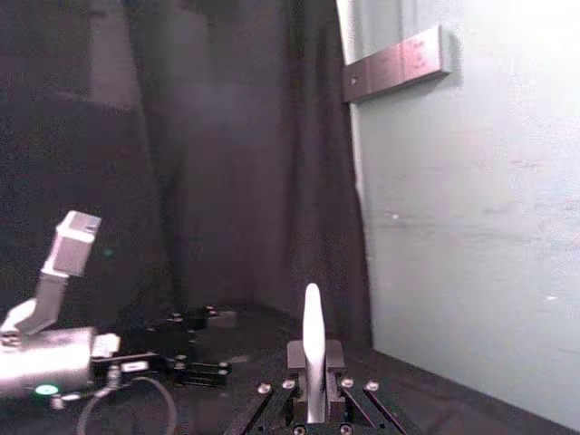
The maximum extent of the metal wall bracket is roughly 0.255 m.
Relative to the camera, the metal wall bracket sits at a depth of 0.705 m.
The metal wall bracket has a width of 0.092 m.
